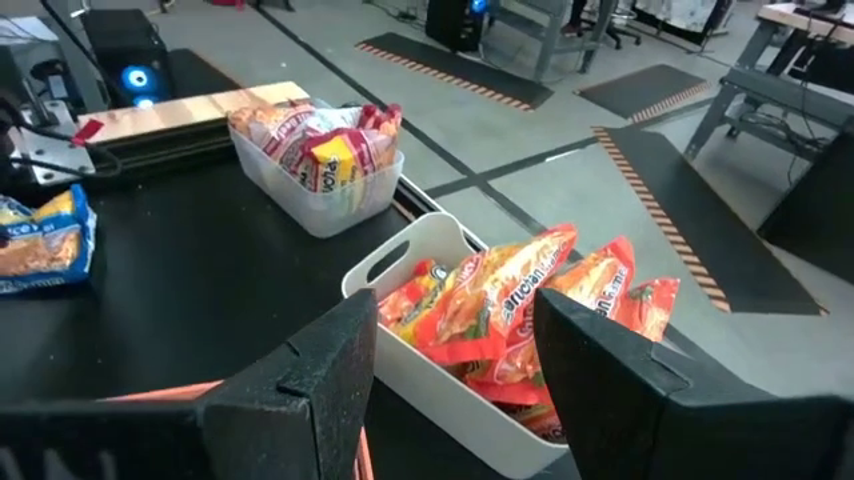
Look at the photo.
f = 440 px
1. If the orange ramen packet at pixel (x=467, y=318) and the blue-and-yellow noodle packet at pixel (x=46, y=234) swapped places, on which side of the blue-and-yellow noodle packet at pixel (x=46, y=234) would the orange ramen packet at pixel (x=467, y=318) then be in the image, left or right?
Left
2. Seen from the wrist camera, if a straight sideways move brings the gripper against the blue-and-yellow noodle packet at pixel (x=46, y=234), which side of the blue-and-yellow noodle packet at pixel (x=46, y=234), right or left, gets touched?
Right
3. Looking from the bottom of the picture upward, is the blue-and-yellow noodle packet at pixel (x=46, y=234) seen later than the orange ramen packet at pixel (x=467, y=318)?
Yes
